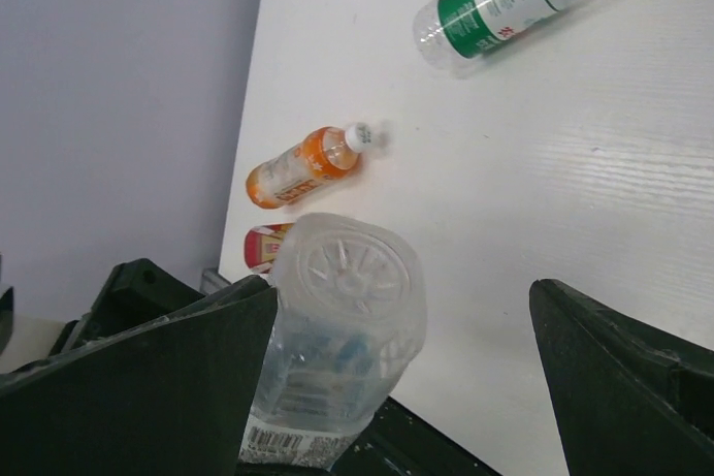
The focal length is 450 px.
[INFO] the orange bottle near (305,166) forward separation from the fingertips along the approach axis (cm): 31.2
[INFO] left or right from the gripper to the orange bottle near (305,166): left
